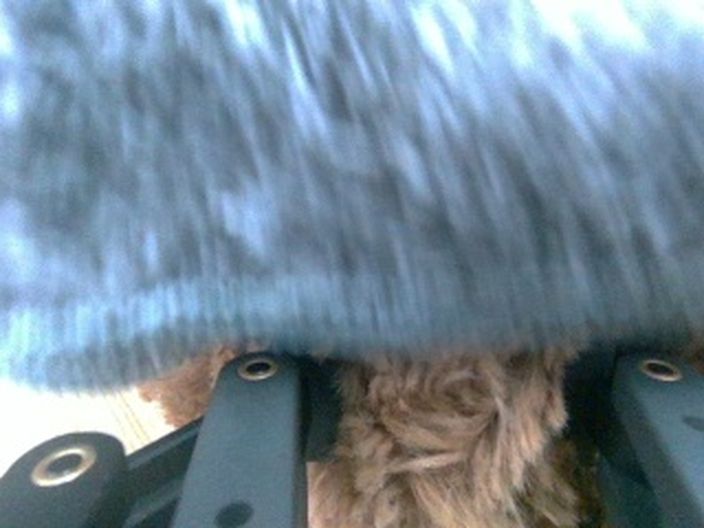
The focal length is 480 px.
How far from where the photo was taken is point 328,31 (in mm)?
76

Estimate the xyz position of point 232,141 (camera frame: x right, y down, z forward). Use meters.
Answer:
(-0.019, -0.019, 0.077)

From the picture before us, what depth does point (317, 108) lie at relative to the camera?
76 millimetres

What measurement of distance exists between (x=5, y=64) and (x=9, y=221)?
0.079 ft

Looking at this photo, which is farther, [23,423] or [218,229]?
[23,423]

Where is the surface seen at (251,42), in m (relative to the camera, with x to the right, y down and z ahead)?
(-0.016, -0.035, 0.076)

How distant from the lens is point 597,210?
7.0cm

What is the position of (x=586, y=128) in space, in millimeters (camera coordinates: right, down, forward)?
(36, -21, 70)

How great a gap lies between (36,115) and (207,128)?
1.04 inches

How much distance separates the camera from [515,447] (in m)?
0.078

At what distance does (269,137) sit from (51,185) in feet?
0.116

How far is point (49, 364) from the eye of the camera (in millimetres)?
81

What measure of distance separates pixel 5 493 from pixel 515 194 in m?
0.076

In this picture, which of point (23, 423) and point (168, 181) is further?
point (23, 423)

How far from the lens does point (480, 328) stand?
0.076 m

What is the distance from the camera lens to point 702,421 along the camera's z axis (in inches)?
2.44

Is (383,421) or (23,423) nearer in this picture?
(383,421)

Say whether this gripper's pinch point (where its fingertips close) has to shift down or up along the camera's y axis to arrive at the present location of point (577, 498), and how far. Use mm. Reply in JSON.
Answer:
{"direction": "down", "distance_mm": 34}

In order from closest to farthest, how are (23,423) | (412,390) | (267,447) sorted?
1. (267,447)
2. (412,390)
3. (23,423)

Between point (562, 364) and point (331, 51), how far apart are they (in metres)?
0.064

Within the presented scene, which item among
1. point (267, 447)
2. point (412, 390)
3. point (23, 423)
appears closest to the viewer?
point (267, 447)

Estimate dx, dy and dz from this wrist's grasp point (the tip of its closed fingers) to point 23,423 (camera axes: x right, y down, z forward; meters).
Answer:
(-0.130, 0.049, 0.062)

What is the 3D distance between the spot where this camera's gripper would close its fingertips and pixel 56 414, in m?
0.142

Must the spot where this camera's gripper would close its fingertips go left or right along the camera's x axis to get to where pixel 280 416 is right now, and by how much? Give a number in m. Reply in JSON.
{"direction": "left", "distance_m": 0.028}

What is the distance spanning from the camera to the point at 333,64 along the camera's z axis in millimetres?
75

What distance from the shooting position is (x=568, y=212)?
0.071 meters

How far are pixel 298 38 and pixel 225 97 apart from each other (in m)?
0.015
